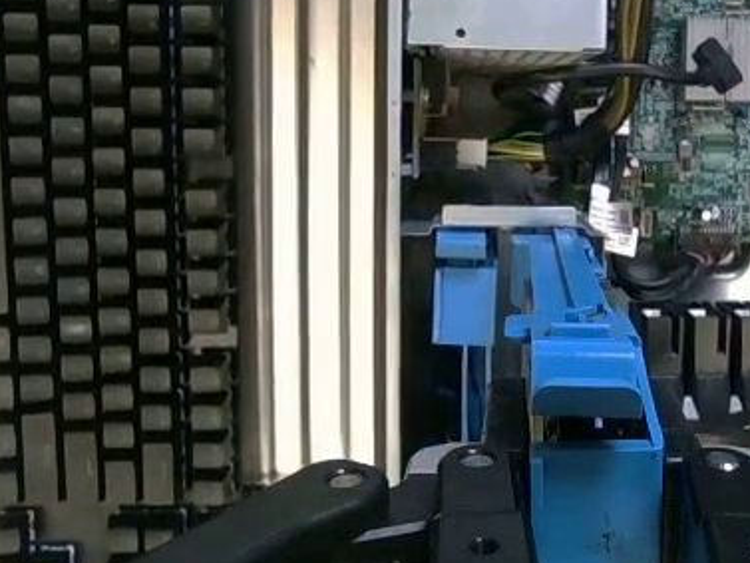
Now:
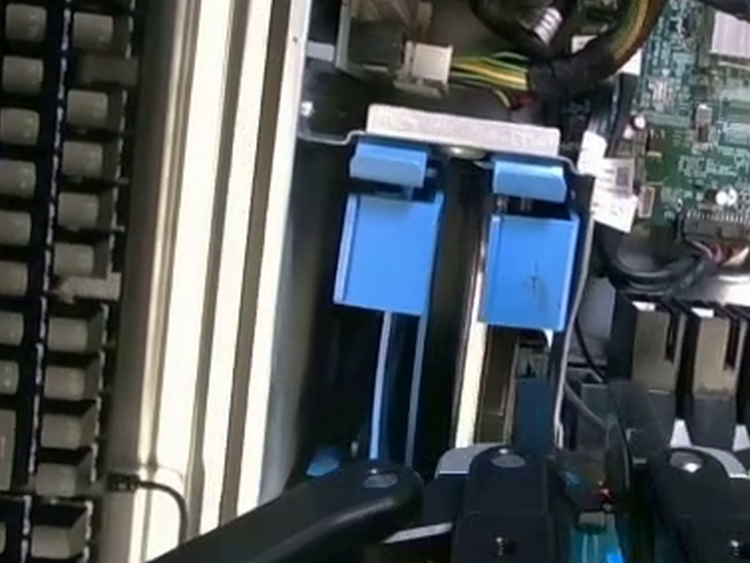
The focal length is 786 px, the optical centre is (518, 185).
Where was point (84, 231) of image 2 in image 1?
[206, 297]
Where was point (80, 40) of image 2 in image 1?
[190, 150]
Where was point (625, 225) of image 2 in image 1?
[631, 251]
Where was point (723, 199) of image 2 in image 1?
[708, 216]
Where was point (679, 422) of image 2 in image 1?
[687, 398]
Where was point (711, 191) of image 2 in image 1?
[697, 210]
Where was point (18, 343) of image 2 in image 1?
[168, 390]
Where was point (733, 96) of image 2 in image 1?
[708, 131]
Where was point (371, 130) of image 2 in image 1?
[445, 223]
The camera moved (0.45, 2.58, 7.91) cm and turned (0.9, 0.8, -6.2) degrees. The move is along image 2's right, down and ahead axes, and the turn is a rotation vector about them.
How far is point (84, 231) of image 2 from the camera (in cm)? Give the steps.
Match in image 1: (206, 297)
Lens distortion: small
Without the rotation = (206, 297) rotated by (-0.9, -0.8, 6.2) degrees = (182, 275)
Disparity in x = 182 - 84 = 98 px
Pixels from centre = 182 - 518 = -336 px
Depth = (focal length * move right - pixels from centre * move ahead) / disparity = (786 * 0.45 - (-336) * 7.91) / 98 = (353.7 - (-2657.76)) / 98 = 3011.46 / 98 = 30.7 cm
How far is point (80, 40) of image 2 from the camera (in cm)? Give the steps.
Match in image 1: (190, 150)
Lens distortion: small
Without the rotation = (190, 150) rotated by (-0.9, -0.8, 6.2) degrees = (182, 126)
Disparity in x = 182 - 80 = 102 px
Pixels from centre = 182 - 518 = -336 px
Depth = (focal length * move right - pixels from centre * move ahead) / disparity = (786 * 0.45 - (-336) * 7.91) / 102 = (353.7 - (-2657.76)) / 102 = 3011.46 / 102 = 29.5 cm
